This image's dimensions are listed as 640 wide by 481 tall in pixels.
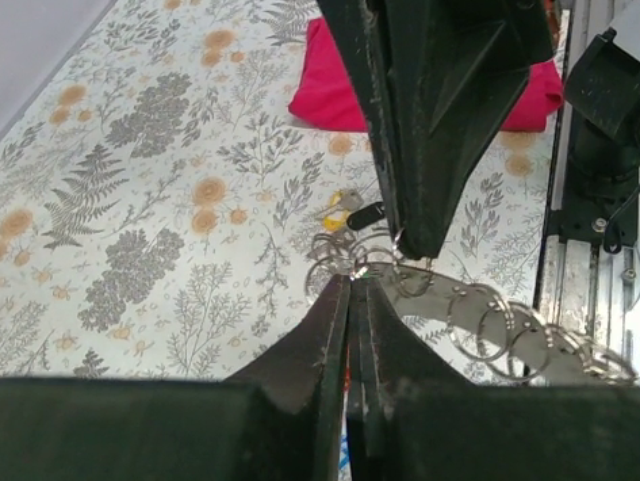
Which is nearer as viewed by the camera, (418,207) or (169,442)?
(169,442)

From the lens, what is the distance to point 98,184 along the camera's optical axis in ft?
2.15

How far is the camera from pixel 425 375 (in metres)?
0.08

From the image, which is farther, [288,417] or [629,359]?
[629,359]

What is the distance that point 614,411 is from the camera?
0.103ft

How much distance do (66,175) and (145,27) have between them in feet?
0.95

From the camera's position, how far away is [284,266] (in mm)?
542

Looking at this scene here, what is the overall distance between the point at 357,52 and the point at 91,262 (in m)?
0.52

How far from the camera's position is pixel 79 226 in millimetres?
624

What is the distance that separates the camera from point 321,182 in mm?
590

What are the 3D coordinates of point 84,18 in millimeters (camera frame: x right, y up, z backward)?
(-376, 356, -854)

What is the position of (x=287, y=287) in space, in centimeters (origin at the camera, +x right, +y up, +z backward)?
(-3.1, -4.7, -52.9)

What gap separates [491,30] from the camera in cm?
16.1

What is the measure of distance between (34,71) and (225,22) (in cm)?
29.0

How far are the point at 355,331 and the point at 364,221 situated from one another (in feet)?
1.47

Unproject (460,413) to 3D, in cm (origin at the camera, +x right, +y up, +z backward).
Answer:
(0.9, -1.1, -3.2)

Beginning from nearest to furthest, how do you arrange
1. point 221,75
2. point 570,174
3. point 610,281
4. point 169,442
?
point 169,442 < point 610,281 < point 570,174 < point 221,75

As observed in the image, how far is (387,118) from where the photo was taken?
14.8cm

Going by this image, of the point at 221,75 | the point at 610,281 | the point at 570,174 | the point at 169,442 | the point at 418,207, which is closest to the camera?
the point at 169,442

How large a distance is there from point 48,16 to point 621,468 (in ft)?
3.10

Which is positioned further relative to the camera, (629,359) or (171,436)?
(629,359)

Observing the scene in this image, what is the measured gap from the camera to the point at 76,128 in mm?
719

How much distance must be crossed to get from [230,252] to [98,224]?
6.80 inches
